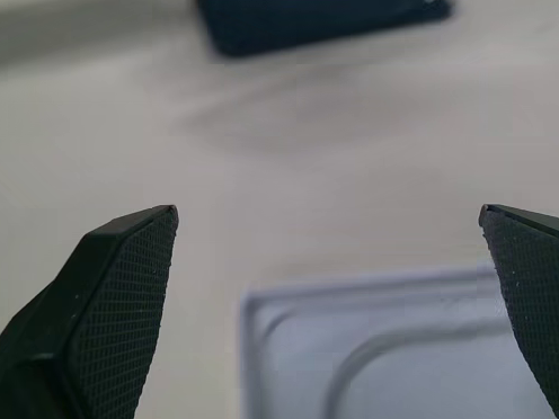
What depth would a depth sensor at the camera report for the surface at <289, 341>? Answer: 158 mm
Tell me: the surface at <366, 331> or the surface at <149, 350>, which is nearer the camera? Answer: the surface at <149, 350>
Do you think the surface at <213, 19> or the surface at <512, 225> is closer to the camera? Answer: the surface at <512, 225>
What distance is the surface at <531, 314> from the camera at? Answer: 82 mm
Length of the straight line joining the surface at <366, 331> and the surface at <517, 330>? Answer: 76 mm
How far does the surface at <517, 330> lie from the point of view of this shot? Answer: 87 mm
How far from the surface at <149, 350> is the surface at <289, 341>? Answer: 81 mm
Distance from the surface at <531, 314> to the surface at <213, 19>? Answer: 256 mm
